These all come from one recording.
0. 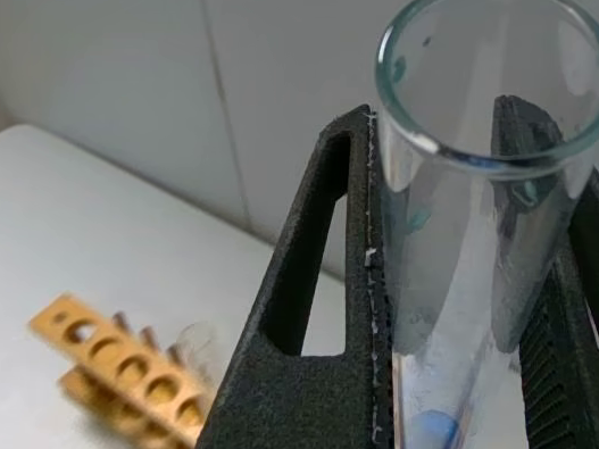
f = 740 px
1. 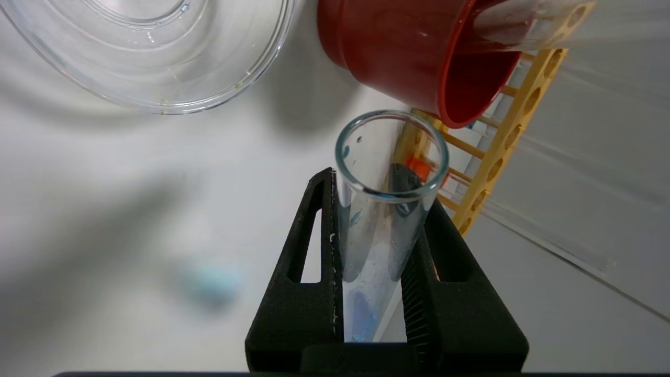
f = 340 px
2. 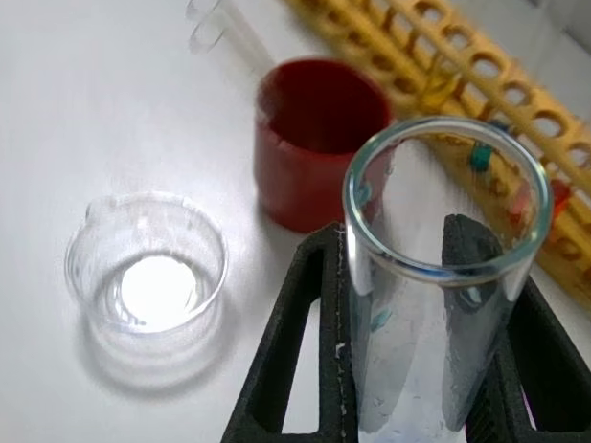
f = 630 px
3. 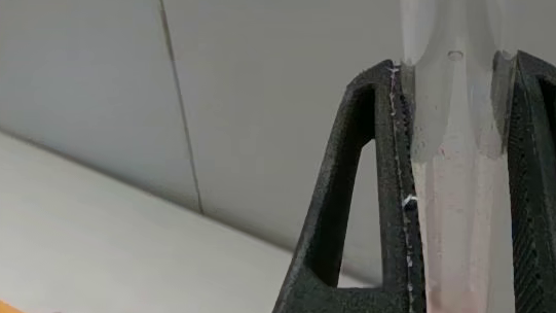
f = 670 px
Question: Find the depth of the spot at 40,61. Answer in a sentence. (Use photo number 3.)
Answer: The camera is 647 millimeters from the spot at 40,61.

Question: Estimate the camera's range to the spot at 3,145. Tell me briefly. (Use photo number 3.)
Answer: Around 753 millimeters.

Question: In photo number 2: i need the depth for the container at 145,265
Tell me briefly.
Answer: 399 millimeters or so.

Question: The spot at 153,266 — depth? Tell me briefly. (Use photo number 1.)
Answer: About 198 millimeters from the camera.

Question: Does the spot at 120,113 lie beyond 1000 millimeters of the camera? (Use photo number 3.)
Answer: No.

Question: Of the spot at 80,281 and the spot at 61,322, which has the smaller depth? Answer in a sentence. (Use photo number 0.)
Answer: I'd say the spot at 61,322.

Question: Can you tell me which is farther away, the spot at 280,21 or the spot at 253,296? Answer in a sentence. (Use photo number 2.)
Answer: The farther one is the spot at 280,21.

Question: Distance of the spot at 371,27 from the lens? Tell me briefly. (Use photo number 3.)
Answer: 407 millimeters.

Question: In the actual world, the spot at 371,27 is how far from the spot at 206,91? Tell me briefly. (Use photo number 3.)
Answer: Just about 173 millimeters.

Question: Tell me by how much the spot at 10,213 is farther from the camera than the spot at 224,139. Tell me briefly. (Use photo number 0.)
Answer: Something like 140 millimeters.

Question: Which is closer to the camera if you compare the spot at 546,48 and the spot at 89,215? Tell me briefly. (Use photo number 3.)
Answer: The spot at 546,48.

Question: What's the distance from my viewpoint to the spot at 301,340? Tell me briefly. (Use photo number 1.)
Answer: Around 75 millimeters.

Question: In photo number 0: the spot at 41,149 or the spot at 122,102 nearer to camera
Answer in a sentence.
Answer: Pretty sure it's the spot at 122,102.

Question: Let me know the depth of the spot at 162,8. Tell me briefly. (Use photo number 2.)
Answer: Maybe 537 millimeters.

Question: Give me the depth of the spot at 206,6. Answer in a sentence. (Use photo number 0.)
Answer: I'd estimate 582 millimeters.

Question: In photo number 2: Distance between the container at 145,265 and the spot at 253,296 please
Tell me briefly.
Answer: Just about 70 millimeters.

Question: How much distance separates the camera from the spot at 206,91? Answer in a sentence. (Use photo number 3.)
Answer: I'd say 537 millimeters.

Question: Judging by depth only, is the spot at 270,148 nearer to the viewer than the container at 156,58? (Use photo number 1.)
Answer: No.

